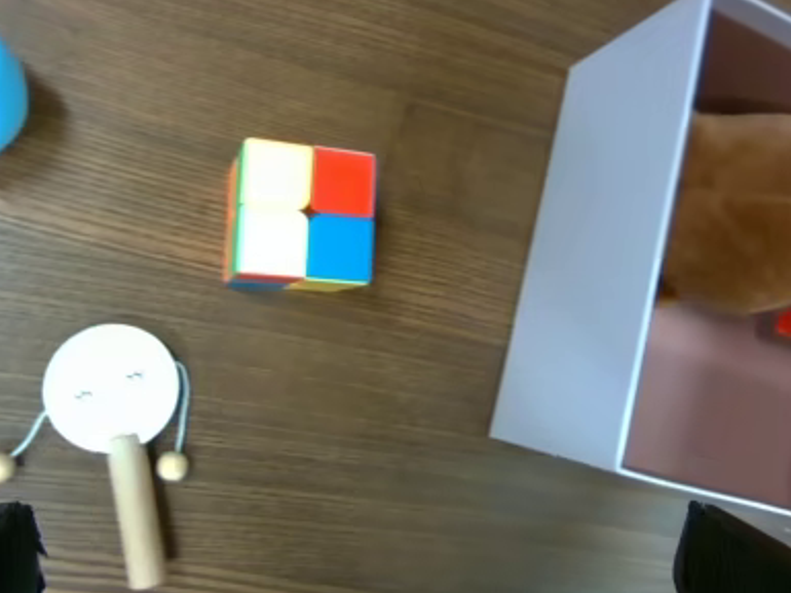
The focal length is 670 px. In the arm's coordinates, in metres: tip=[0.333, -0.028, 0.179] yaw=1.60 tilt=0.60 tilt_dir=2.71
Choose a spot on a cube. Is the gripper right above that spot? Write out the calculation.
Cube: pixel (303, 214)
Going straight down, the gripper lands at: (226, 412)
Error right in the image ≈ 0.021 m
Error up in the image ≈ 0.075 m
Image right, in the arm's axes = (cos(yaw), sin(yaw)) = (cos(1.60), sin(1.60)) = (-0.029, 1.000)
Image up, in the arm's axes = (-sin(yaw), cos(yaw)) = (-1.000, -0.029)
Move = error right · image right + error up · image up = 0.021 · (-0.029, 1.000) + 0.075 · (-1.000, -0.029) = (-0.076, 0.019) m
Goal = tip + move = (0.333, -0.028) + (-0.076, 0.019) = (0.257, -0.009) m
Length of the move = √((-0.076)² + 0.019²) = 0.078 m
Lined up (within 0.02 m)? 0.078 ≥ 0.02, so no
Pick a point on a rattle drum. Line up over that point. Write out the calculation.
Rattle drum: pixel (118, 413)
Going straight down, the gripper lands at: (226, 412)
Error right in the image ≈ -0.043 m
Error up in the image ≈ 0.001 m
Image right, in the arm's axes = (cos(yaw), sin(yaw)) = (cos(1.60), sin(1.60)) = (-0.029, 1.000)
Image up, in the arm's axes = (-sin(yaw), cos(yaw)) = (-1.000, -0.029)
Move = error right · image right + error up · image up = -0.043 · (-0.029, 1.000) + 0.001 · (-1.000, -0.029) = (0.000, -0.043) m
Goal = tip + move = (0.333, -0.028) + (0.000, -0.043) = (0.333, -0.071) m
Length of the move = √(0.000² + (-0.043)²) = 0.043 m
Already lined up (within 0.02 m)? 0.043 ≥ 0.02, so no
